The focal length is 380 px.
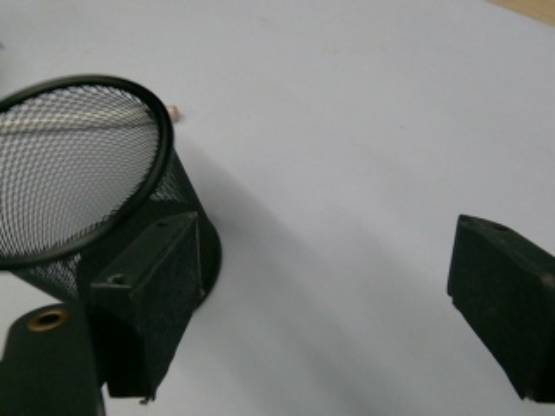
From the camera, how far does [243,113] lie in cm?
28.3

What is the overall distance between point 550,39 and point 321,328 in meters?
0.302

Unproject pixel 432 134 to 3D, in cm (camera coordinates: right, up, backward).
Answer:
(10.7, 5.1, -25.7)

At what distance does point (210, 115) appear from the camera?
0.285 m

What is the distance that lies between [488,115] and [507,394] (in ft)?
0.599

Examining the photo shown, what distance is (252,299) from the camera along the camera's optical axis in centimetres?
20.7

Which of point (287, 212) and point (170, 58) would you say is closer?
point (287, 212)

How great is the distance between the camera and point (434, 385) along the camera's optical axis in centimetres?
17.6

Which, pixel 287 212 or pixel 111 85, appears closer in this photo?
pixel 111 85

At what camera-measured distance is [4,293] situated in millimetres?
222

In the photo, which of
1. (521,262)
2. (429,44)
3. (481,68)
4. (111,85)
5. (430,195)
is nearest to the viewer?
(521,262)

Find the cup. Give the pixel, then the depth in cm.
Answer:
(51, 174), 17.4 cm

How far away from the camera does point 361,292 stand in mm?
203

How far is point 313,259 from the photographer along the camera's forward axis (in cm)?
21.6

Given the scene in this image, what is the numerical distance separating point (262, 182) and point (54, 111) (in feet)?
0.402

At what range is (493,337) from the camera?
0.245 ft

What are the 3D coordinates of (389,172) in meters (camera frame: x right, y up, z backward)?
(0.073, 0.023, -0.243)

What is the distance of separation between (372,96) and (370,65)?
3.6cm
